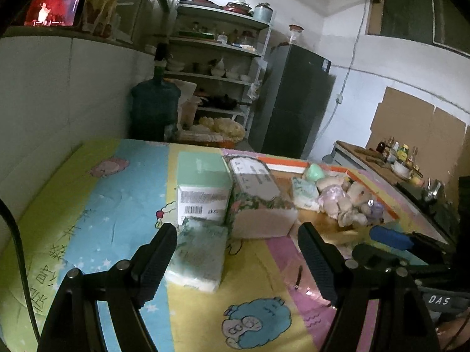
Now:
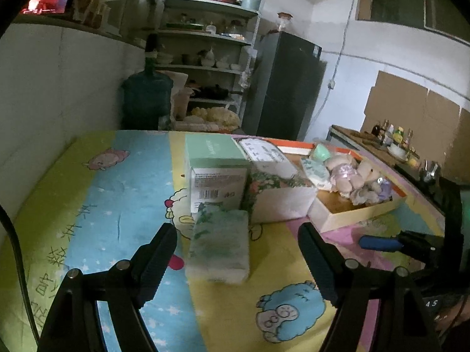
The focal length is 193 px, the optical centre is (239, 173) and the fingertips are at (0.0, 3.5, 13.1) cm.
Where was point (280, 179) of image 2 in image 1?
[260, 201]
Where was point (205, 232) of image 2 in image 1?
[184, 244]
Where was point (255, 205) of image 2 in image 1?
[234, 223]
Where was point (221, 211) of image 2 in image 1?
[201, 226]
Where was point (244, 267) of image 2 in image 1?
[216, 278]
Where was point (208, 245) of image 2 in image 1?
[186, 256]
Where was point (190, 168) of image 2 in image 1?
[177, 185]
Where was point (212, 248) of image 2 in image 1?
[189, 259]
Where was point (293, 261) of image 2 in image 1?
[266, 277]
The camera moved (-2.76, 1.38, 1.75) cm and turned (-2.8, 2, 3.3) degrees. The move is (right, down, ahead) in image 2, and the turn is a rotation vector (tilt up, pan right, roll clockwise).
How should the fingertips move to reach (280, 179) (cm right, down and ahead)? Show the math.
In image 1: (260, 201)
Lens distortion: small
Corrected for the turn = (260, 201) rotated by (2.8, -2, -3.3) degrees = (254, 190)
Parallax in x = 254 - 280 = -26 px
Pixels from centre = 254 - 239 = 15 px
Depth = (focal length * move right - pixels from centre * move ahead) / parallax = (193 * (-2.76) - 15 * 1.75) / (-26) = (-532.68 - 26.25) / (-26) = -558.93 / (-26) = 21.5 cm
Right of the camera = (x - centre x) * depth / focal length = (280 - 239) * 21.5 / 193 = 4.6 cm
Down from the camera = (y - centre y) * depth / focal length = (179 - 173) * 21.5 / 193 = 0.7 cm
From the fingertips = (right, down, depth) - fingertips = (4.6, 0.7, 21.5) - (0.0, 3.5, 13.1) = (4.6, -2.8, 8.4) cm
If I closed now, would that point be between the fingertips? no
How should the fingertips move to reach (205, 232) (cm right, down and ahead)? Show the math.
In image 1: (184, 244)
Lens distortion: too large to triangulate
Depth by eye ≈ 16.4 cm
Right of the camera ≈ -3.0 cm
Down from the camera ≈ 5.3 cm
From the fingertips = (right, down, depth) - fingertips = (-3.0, 5.3, 16.4) - (0.0, 3.5, 13.1) = (-3.0, 1.8, 3.3) cm
If I closed now, would that point be between the fingertips? no
